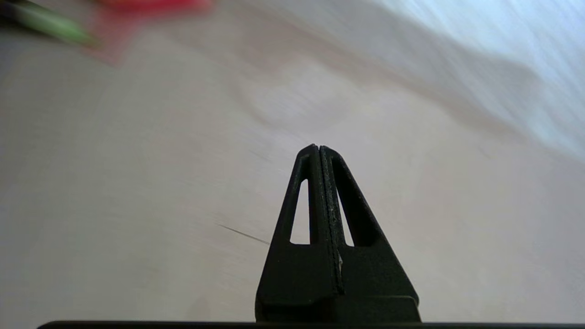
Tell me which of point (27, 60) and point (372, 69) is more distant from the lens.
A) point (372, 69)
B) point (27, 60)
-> A)
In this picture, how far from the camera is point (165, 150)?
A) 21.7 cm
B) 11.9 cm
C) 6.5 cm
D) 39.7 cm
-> D)
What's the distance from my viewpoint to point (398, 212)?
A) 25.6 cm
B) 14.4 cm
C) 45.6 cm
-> C)
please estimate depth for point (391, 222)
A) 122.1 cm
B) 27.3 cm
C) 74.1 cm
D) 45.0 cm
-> D)
